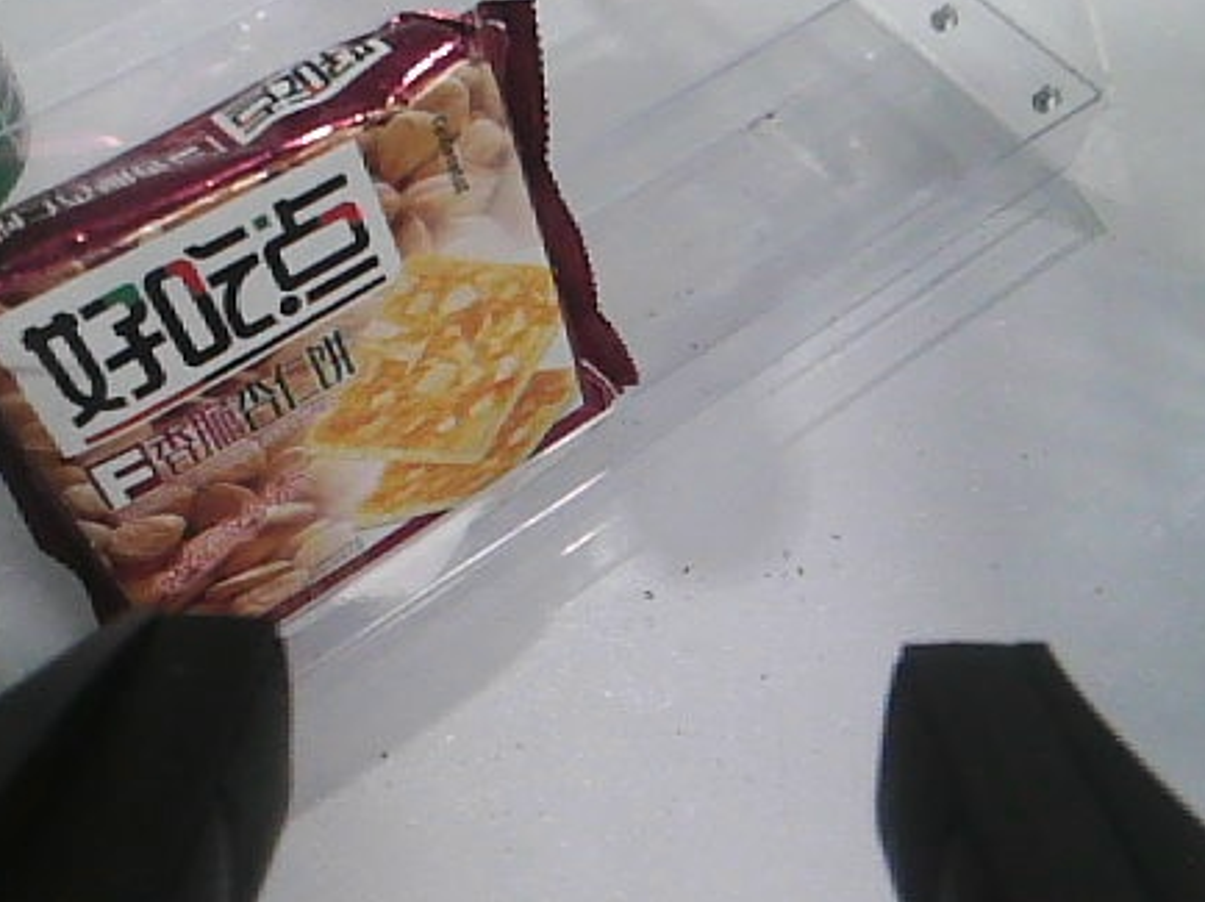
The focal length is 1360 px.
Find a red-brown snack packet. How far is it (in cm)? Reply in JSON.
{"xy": [281, 331], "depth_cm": 28.6}
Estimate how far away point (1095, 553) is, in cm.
36.6
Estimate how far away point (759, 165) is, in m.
0.438
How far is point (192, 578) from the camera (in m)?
0.305
